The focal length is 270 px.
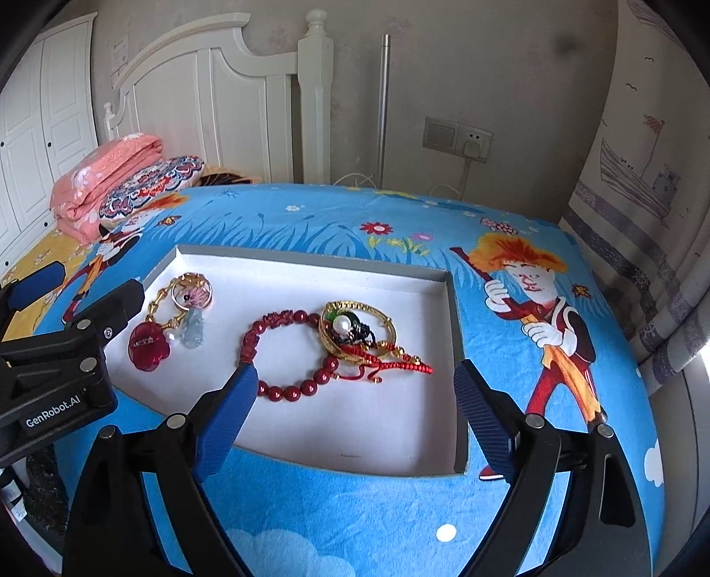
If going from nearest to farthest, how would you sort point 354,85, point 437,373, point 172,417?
point 172,417, point 437,373, point 354,85

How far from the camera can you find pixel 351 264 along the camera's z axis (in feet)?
0.79

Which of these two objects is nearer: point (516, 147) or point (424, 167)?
point (516, 147)

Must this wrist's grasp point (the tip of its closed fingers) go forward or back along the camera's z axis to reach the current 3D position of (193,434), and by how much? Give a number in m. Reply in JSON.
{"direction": "back", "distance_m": 0.066}

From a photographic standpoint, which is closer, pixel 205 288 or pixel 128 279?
pixel 205 288

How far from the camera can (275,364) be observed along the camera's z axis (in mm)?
193

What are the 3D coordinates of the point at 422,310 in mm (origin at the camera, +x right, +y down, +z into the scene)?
(57, 14, 234)

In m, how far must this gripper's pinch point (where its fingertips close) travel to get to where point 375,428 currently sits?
0.06

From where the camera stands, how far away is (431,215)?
37.4 centimetres

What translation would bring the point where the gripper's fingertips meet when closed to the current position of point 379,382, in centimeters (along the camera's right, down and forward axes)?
(1.4, 2.6, 5.6)

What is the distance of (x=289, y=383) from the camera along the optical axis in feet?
0.60

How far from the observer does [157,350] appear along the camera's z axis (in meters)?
0.17

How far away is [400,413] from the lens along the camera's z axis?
0.17 metres

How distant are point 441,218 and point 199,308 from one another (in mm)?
326

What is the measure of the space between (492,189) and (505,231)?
35.6 cm

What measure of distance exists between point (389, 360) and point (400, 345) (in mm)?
25

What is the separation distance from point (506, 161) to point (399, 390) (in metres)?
0.66

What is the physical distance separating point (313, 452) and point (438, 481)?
81 millimetres

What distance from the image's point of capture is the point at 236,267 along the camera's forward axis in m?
0.25

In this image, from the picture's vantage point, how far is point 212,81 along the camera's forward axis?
2.009 feet

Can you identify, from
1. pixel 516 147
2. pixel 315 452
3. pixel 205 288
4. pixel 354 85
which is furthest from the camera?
pixel 354 85

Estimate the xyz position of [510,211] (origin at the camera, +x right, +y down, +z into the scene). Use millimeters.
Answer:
(423, -227, 644)

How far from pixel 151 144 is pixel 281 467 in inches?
50.72

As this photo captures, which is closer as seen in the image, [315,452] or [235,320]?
[315,452]

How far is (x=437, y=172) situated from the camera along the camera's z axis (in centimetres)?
66.2

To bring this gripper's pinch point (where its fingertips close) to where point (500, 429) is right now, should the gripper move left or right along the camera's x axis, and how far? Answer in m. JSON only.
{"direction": "right", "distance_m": 0.042}

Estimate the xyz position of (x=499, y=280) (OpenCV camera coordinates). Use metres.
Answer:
(0.159, -0.014, 0.276)
